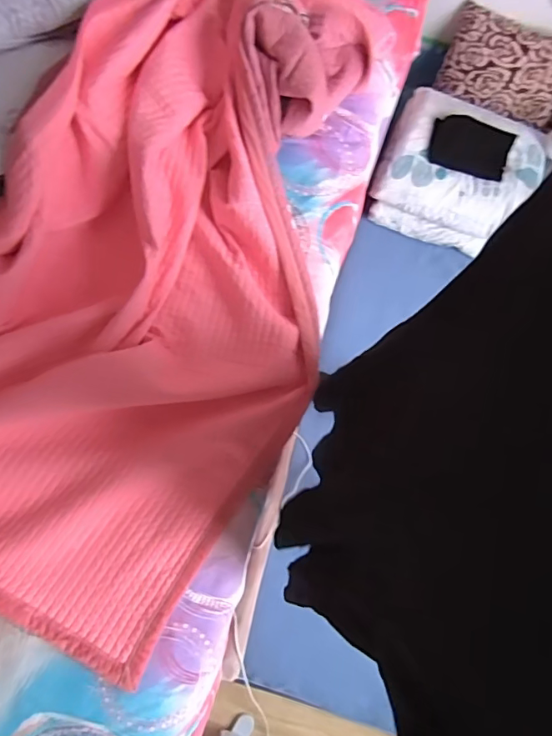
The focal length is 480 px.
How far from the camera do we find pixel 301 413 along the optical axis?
103.4cm

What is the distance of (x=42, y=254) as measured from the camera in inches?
37.47

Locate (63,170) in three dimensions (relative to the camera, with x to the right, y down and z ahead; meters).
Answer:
(-0.447, -0.411, 0.956)

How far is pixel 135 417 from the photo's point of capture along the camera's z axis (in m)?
0.93

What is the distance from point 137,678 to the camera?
869 millimetres

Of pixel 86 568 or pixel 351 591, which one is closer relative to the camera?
pixel 351 591

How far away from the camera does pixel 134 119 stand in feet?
3.28

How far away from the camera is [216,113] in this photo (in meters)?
1.12

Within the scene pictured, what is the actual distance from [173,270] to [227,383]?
0.932 ft

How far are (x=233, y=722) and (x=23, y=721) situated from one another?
0.68 m

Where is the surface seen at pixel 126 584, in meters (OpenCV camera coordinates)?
(-0.293, 0.418, 0.897)

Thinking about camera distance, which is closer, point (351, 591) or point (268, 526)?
point (351, 591)

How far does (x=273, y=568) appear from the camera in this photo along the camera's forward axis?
1.44 m

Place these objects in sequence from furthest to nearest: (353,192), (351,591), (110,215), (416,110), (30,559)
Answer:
1. (416,110)
2. (353,192)
3. (110,215)
4. (30,559)
5. (351,591)

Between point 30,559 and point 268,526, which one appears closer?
point 30,559

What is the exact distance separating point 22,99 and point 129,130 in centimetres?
22.4

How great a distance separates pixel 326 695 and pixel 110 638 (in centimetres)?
78.1

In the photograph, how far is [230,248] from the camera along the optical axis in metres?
1.08

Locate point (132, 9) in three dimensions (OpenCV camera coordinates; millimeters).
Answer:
(-336, -828, 1074)

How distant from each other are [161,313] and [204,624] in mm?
642

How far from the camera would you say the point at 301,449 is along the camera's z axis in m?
1.45

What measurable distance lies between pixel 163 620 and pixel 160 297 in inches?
25.71

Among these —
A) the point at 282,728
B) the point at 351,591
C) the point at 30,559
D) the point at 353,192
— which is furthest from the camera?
the point at 282,728
